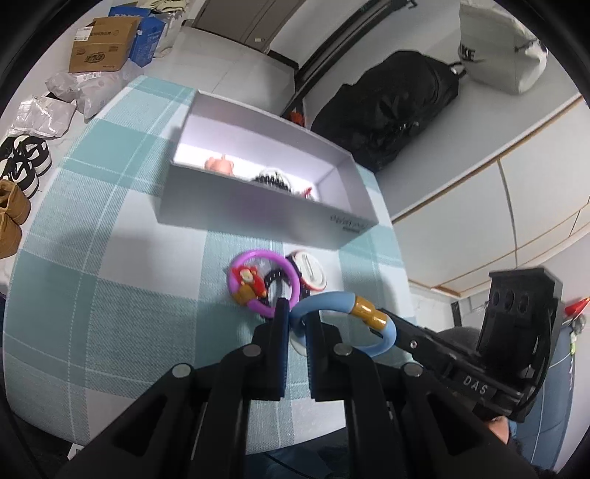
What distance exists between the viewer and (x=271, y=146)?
21.6 cm

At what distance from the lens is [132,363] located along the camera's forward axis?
99 millimetres

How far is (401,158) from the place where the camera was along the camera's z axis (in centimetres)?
52.1

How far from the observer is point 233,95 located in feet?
3.297

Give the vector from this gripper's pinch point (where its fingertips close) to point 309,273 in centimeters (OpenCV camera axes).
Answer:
(1.3, -1.4, 7.1)

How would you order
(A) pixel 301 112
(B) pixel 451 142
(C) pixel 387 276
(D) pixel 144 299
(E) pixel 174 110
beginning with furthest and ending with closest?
1. (A) pixel 301 112
2. (B) pixel 451 142
3. (C) pixel 387 276
4. (E) pixel 174 110
5. (D) pixel 144 299

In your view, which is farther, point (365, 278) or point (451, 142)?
point (451, 142)

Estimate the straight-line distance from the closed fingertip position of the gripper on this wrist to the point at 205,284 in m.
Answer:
0.068

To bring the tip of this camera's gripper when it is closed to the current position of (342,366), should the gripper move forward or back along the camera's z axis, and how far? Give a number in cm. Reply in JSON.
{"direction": "back", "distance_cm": 5.9}

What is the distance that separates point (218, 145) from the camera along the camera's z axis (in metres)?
0.200

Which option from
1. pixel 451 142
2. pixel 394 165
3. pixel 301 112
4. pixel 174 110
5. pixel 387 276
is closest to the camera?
pixel 174 110

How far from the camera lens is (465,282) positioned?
1.109 metres

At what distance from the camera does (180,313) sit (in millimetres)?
133

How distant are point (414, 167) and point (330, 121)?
255 mm

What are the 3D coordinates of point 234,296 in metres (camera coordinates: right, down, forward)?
(-0.043, 0.033, 0.156)

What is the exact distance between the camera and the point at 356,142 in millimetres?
503

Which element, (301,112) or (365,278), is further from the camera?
(301,112)

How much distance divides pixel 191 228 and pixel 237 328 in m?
0.083

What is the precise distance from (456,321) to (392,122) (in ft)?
5.832

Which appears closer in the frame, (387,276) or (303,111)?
(387,276)

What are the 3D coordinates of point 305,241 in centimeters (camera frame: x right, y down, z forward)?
(1.0, -0.9, 21.6)

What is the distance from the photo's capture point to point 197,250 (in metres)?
0.159

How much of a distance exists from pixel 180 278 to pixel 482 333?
27.3cm

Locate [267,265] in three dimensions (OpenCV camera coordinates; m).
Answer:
(-0.023, 0.012, 0.191)

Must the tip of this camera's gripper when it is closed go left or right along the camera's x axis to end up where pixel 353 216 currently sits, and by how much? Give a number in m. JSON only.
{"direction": "right", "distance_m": 0.049}

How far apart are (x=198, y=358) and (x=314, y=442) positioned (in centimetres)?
11.6

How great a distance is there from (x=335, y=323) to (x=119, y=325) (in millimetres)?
180
